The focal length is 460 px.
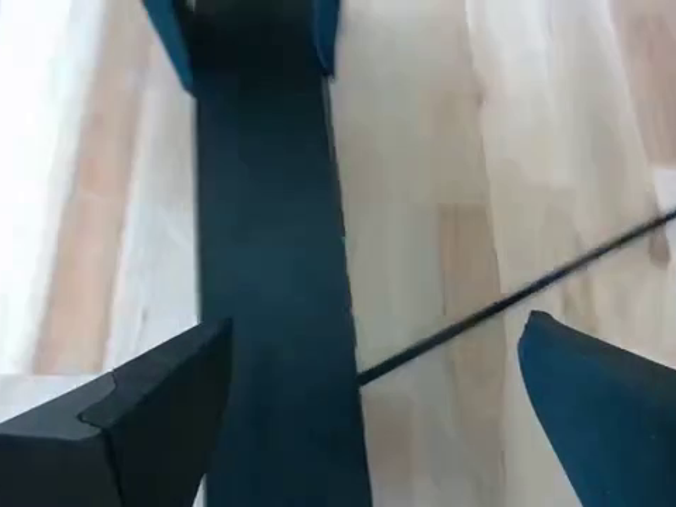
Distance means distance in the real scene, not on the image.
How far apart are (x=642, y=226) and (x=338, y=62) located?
0.176 metres

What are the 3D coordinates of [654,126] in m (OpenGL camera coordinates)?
(0.169, 0.068, -0.245)

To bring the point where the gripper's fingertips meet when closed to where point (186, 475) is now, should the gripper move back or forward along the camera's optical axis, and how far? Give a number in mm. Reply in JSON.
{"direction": "back", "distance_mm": 28}

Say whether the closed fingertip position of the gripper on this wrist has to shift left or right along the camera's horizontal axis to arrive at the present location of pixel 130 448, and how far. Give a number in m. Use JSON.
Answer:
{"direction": "left", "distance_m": 0.038}

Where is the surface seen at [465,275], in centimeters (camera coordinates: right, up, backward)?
(5.9, -1.0, -21.3)

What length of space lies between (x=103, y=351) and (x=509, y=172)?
20.8 cm

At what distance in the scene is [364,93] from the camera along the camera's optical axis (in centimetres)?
24.1

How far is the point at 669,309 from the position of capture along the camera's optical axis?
21.3 centimetres

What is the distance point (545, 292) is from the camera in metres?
0.212

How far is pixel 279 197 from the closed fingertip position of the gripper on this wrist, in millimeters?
66

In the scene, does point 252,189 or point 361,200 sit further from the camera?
point 361,200

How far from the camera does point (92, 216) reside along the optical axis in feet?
0.694

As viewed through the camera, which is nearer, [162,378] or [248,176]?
[162,378]

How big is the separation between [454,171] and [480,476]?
0.458 ft

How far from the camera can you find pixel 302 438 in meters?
0.139

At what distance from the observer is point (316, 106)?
16.1 centimetres

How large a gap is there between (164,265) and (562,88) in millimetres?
227

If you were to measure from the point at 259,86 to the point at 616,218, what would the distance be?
7.17 inches

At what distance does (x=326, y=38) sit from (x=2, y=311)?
17.9 cm

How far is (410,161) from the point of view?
230 millimetres

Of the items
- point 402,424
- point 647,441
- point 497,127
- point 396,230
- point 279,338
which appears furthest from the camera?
point 497,127

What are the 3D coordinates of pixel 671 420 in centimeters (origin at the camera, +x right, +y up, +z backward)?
(4.6, -2.3, -6.3)

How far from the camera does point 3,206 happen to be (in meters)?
0.210

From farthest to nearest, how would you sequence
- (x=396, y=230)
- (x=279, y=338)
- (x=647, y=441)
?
(x=396, y=230), (x=279, y=338), (x=647, y=441)

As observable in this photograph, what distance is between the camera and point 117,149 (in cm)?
22.3

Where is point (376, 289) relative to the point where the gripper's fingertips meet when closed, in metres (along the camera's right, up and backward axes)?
(0.009, 0.004, -0.099)

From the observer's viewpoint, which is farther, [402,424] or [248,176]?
[402,424]
